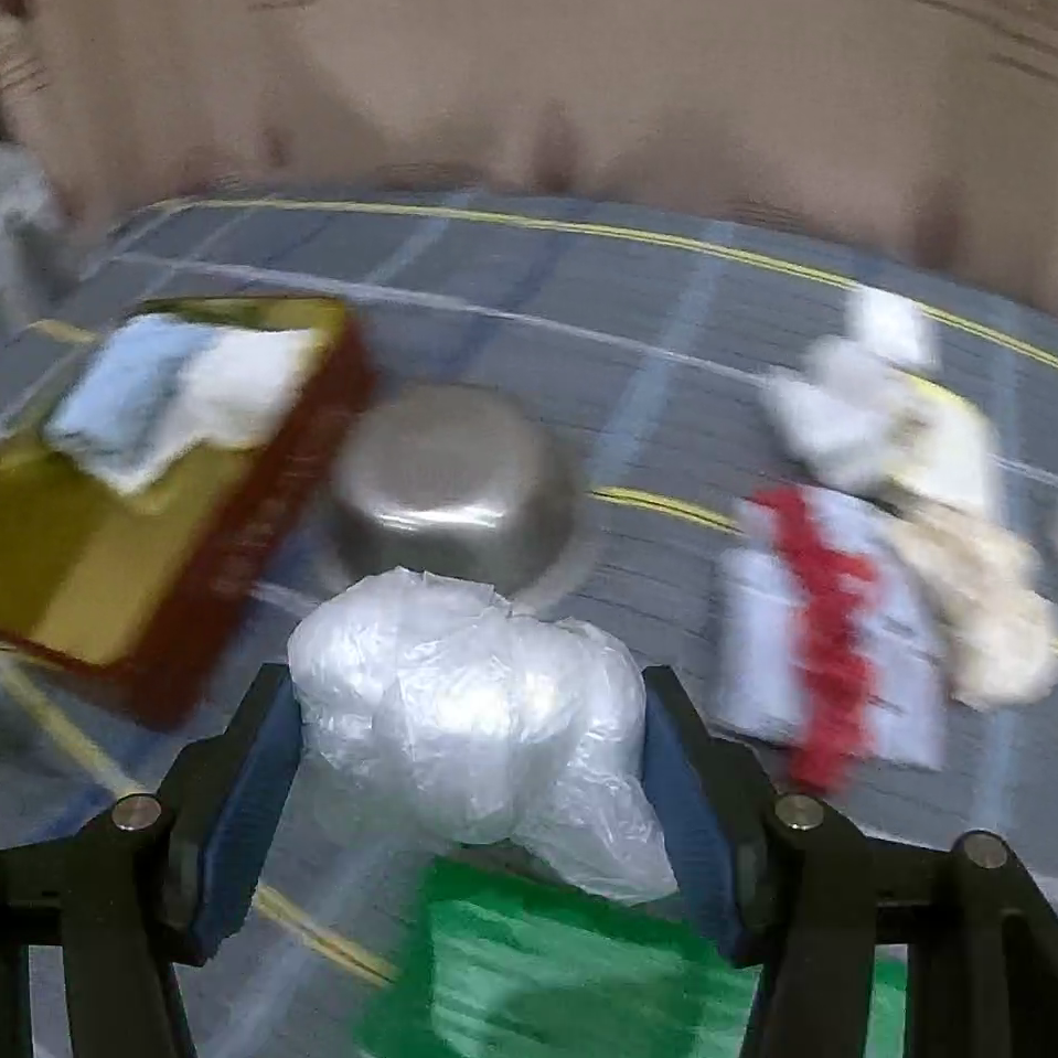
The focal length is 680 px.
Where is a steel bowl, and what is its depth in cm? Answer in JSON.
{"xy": [448, 479], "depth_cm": 26.7}
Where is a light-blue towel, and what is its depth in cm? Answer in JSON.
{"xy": [105, 425], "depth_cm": 32.1}
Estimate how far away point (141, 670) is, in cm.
22.5
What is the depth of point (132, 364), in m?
0.35
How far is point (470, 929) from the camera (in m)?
0.14
